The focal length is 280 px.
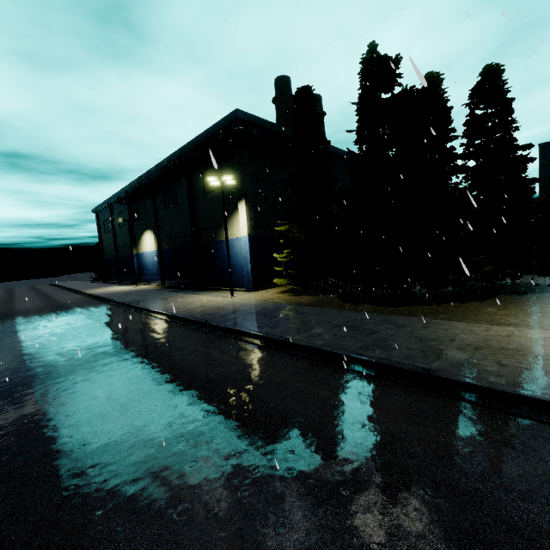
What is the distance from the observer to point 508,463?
4.32 meters

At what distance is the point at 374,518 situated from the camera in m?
3.62

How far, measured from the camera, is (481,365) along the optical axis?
7.08m

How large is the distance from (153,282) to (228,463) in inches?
1666

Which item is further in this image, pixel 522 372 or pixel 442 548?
pixel 522 372

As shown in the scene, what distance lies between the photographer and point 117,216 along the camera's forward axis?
51406 millimetres

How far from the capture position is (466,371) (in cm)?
683

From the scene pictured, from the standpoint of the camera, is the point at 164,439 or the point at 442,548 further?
the point at 164,439

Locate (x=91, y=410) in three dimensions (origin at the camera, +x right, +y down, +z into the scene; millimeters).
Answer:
(-4639, 3422, 6953)

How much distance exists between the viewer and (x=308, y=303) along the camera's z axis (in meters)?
17.8

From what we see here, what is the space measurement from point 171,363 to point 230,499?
6411mm

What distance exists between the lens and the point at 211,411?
21.2 feet

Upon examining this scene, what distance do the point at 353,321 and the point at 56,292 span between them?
49629mm

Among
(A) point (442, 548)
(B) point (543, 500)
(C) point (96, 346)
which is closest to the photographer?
(A) point (442, 548)

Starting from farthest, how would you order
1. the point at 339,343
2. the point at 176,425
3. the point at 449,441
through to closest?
the point at 339,343 → the point at 176,425 → the point at 449,441

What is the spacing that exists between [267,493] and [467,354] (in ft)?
22.2

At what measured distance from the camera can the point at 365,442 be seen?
5.04 metres

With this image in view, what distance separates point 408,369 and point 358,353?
5.14 ft

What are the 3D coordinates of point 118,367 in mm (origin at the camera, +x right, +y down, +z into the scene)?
(-5552, 3270, 9734)

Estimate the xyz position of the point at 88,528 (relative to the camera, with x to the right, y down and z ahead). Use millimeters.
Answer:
(-2585, 3512, 3803)

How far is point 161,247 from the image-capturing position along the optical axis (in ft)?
129

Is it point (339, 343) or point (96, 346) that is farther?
point (96, 346)

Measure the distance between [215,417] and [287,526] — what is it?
3011mm
